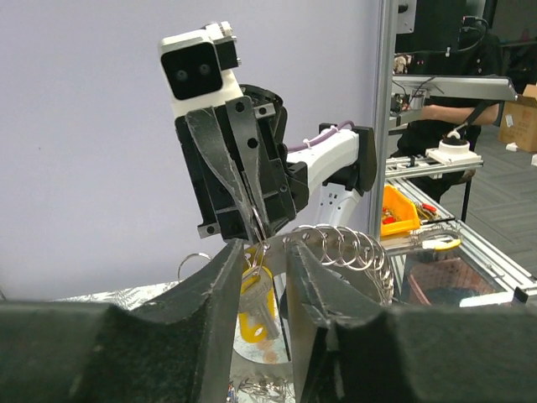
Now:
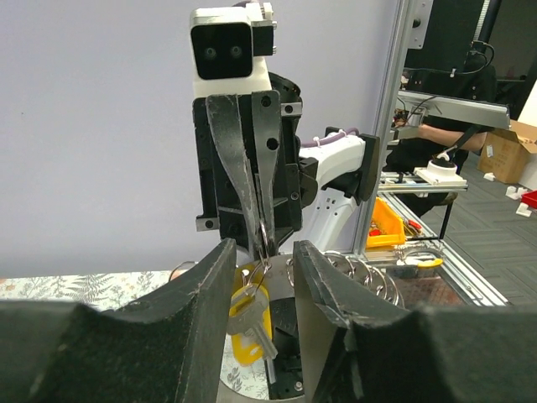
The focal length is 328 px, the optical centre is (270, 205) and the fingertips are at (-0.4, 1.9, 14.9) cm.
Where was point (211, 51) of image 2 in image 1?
[183, 73]
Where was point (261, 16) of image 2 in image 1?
[221, 34]
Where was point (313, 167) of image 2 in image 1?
[302, 171]
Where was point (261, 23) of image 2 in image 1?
[222, 40]
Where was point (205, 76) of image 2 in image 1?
[181, 97]
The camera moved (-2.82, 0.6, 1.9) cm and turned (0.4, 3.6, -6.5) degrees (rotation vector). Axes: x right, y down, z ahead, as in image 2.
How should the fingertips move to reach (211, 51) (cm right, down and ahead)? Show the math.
Same point in image 1: (183, 73)
Lens distortion: small
Corrected for the turn = (183, 73) rotated by (-0.4, -3.6, 6.5) degrees = (177, 63)
Parallax in x = 177 − 211 = -34 px
Pixels from centre = 177 − 270 = -93 px
Depth = (focal length × move right − pixels from centre × move ahead) ÷ parallax = (328 × (-2.82) − (-93) × 1.9) ÷ (-34) = (-924.96 − (-176.7)) ÷ (-34) = -748.26 ÷ (-34) = 22.0 cm
Right of the camera ≈ -4.0 cm
Down from the camera ≈ -10.5 cm
Offset = (right, down, depth) − fingertips = (-4.0, -10.5, 22.0) − (-0.4, 1.9, 14.9) = (-3.6, -12.4, 7.1) cm
Is that point where the fingertips would close? no
